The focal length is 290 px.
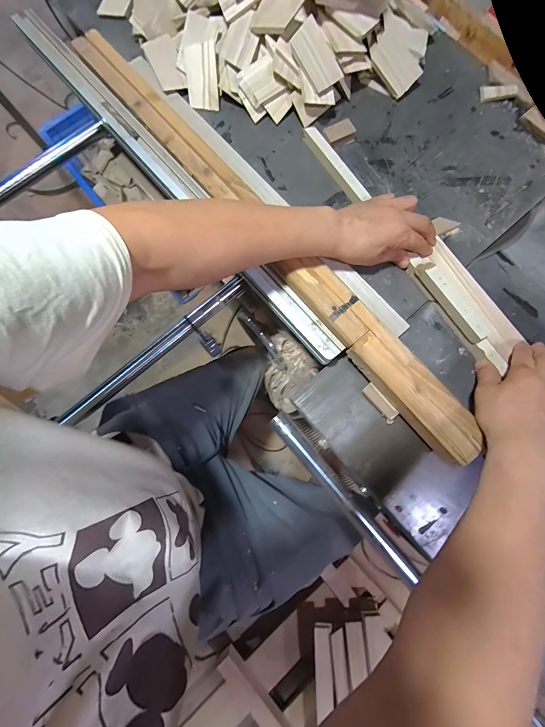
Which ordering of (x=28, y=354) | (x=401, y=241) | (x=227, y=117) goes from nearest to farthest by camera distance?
(x=28, y=354) → (x=401, y=241) → (x=227, y=117)

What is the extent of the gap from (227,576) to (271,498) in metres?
0.14

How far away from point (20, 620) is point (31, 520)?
0.163 ft

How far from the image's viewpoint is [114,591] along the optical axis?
8.74 inches

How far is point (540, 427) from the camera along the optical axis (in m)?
0.30

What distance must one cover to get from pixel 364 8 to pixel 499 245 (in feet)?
1.39

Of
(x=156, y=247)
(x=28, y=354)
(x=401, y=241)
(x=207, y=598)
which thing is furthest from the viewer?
(x=207, y=598)

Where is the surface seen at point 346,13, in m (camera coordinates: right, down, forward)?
(0.112, -0.534, 0.438)

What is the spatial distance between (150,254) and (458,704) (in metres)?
0.40

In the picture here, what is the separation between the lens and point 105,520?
0.21m

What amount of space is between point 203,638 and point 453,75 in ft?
3.32

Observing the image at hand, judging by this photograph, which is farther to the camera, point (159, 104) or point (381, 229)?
point (159, 104)

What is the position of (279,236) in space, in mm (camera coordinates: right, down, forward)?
(8, -144, 326)

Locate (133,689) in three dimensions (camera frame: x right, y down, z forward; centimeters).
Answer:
(-9.4, 22.0, 19.4)

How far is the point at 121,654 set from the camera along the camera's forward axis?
19.5 cm

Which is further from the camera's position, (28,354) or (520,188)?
(520,188)

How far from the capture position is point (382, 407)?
0.41 metres

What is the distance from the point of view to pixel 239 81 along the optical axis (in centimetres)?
46.4

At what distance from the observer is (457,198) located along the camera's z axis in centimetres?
46.1

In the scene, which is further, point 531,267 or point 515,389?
point 531,267

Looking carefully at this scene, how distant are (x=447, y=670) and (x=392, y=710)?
0.154 feet

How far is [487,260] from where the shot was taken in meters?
0.44

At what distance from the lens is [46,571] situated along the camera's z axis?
190 millimetres
